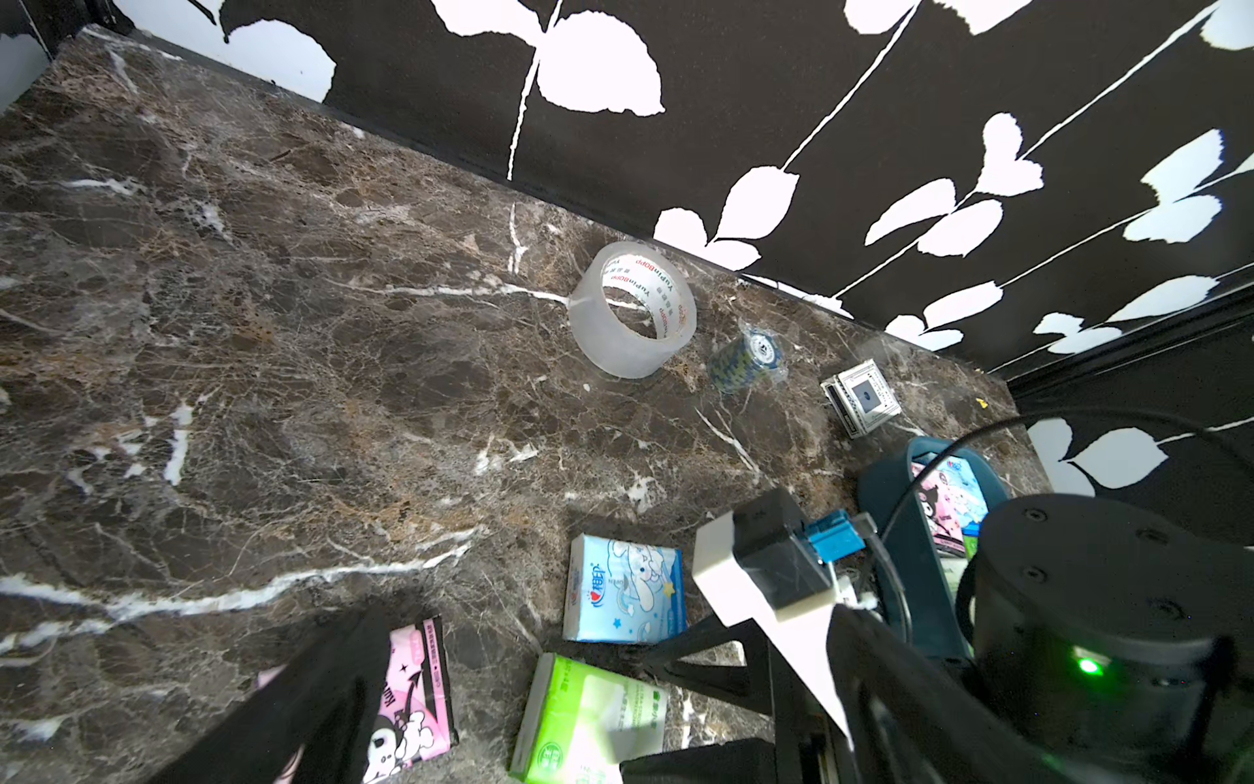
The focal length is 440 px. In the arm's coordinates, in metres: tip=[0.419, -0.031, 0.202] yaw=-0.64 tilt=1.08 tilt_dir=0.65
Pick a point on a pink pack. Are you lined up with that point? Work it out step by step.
Pink pack: at (415, 733)
Where the gripper would land if lowered straight down: (460, 651)
Gap right in the image: about -0.019 m
Gap up in the image: about -0.029 m
Image right, in the arm's axes = (cos(yaw), sin(yaw)) = (cos(-0.64), sin(-0.64)) = (0.802, -0.597)
Image up, in the arm's axes = (-sin(yaw), cos(yaw)) = (0.597, 0.802)
Move = gap right * image right + gap up * image up = -0.019 * (0.802, -0.597) + (-0.029) * (0.597, 0.802) = (-0.033, -0.012) m
Target = tip + move = (0.419, -0.031) + (-0.033, -0.012) = (0.386, -0.043) m
Length of the move = sqrt((-0.033)^2 + (-0.012)^2) = 0.035 m
Lined up (within 0.02 m)? 0.035 >= 0.02, so no
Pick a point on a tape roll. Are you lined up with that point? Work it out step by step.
Tape roll: at (629, 268)
Where the gripper would land if lowered straight down: (460, 651)
Gap right in the image: about 0.088 m
Gap up in the image: about 0.270 m
Image right, in the arm's axes = (cos(yaw), sin(yaw)) = (cos(-0.64), sin(-0.64)) = (0.802, -0.597)
Image up, in the arm's axes = (-sin(yaw), cos(yaw)) = (0.597, 0.802)
Move = gap right * image right + gap up * image up = 0.088 * (0.802, -0.597) + 0.270 * (0.597, 0.802) = (0.232, 0.164) m
Target = tip + move = (0.419, -0.031) + (0.232, 0.164) = (0.651, 0.133) m
Length of the move = sqrt(0.232^2 + 0.164^2) = 0.284 m
Lined up (within 0.02 m)? 0.284 >= 0.02, so no
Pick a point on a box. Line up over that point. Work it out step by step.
Box: at (624, 583)
Where the gripper would land if lowered straight down: (460, 651)
Gap right in the image: about 0.085 m
Gap up in the image: about 0.033 m
Image right, in the arm's axes = (cos(yaw), sin(yaw)) = (cos(-0.64), sin(-0.64)) = (0.802, -0.597)
Image up, in the arm's axes = (-sin(yaw), cos(yaw)) = (0.597, 0.802)
Move = gap right * image right + gap up * image up = 0.085 * (0.802, -0.597) + 0.033 * (0.597, 0.802) = (0.088, -0.024) m
Target = tip + move = (0.419, -0.031) + (0.088, -0.024) = (0.507, -0.055) m
Length of the move = sqrt(0.088^2 + (-0.024)^2) = 0.091 m
Lined up before moving (within 0.02 m)? 0.091 >= 0.02, so no
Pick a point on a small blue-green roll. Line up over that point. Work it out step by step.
Small blue-green roll: at (751, 355)
Where the gripper would land if lowered straight down: (460, 651)
Gap right in the image: about 0.194 m
Gap up in the image: about 0.205 m
Image right, in the arm's axes = (cos(yaw), sin(yaw)) = (cos(-0.64), sin(-0.64)) = (0.802, -0.597)
Image up, in the arm's axes = (-sin(yaw), cos(yaw)) = (0.597, 0.802)
Move = gap right * image right + gap up * image up = 0.194 * (0.802, -0.597) + 0.205 * (0.597, 0.802) = (0.278, 0.049) m
Target = tip + move = (0.419, -0.031) + (0.278, 0.049) = (0.697, 0.018) m
Length of the move = sqrt(0.278^2 + 0.049^2) = 0.282 m
Lined up before moving (within 0.02 m)? 0.282 >= 0.02, so no
